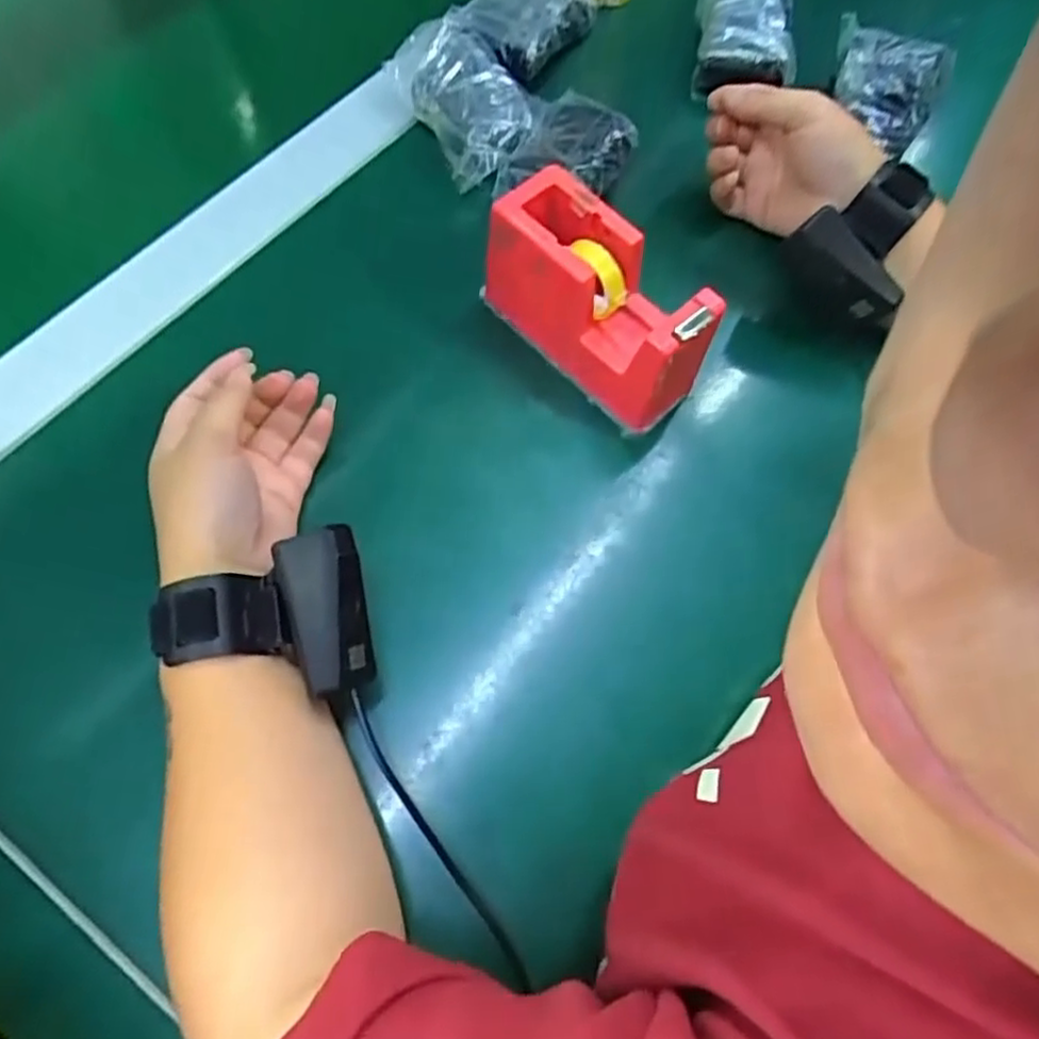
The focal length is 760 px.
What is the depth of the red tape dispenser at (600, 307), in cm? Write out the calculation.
Opposite edges: (491, 207), (696, 377)
True size ≈ 14.7 cm
Apparent size = √((696 − 491)² + (377 − 207)²) = 266 px
Distance = focal length × true size / apparent size = 760 × 14.7 / 266 = 42.0 cm
